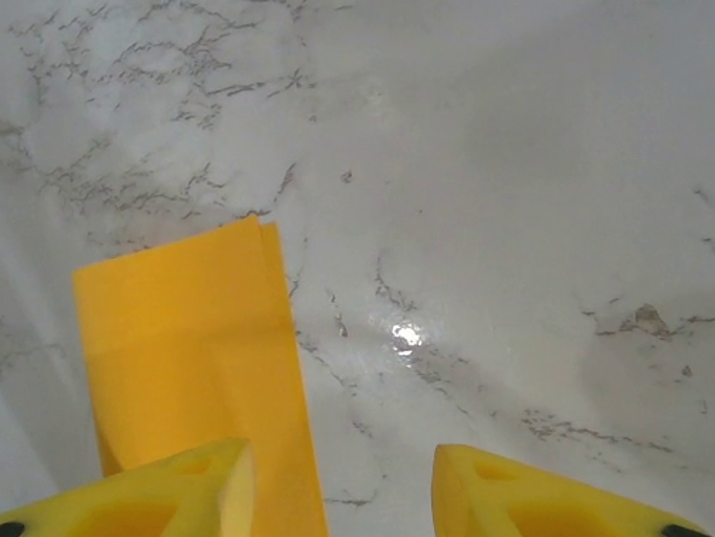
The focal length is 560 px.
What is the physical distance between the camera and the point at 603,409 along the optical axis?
12.4cm

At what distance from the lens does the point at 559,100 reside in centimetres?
12.6

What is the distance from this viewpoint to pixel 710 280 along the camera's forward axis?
0.112m

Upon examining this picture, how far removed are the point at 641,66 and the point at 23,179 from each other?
0.273 m

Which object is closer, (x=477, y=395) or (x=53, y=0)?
(x=477, y=395)

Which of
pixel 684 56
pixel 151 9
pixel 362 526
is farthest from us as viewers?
pixel 151 9

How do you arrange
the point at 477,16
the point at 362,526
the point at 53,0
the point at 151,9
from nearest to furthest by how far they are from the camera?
the point at 477,16 → the point at 362,526 → the point at 151,9 → the point at 53,0

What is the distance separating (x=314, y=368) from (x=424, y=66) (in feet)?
0.301

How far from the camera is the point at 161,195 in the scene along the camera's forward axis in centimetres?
20.9

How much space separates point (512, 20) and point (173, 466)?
119 millimetres

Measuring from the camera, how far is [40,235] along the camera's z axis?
0.263 m

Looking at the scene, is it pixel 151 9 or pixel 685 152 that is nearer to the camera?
pixel 685 152

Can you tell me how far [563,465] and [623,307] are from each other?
3.9 centimetres

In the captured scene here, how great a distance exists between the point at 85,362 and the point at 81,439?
36 millimetres

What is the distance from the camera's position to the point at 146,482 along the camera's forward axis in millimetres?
74

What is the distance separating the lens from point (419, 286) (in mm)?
148

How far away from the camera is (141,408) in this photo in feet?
0.716

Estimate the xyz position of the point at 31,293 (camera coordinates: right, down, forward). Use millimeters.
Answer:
(-161, 12, 269)

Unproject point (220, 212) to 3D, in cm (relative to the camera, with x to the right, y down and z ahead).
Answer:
(-4.7, -1.9, 19.0)

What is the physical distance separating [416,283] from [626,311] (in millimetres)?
51

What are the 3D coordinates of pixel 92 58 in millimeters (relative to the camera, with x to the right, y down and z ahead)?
(-113, -89, 231)

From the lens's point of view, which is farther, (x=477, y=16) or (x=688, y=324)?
(x=477, y=16)

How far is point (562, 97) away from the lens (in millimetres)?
126
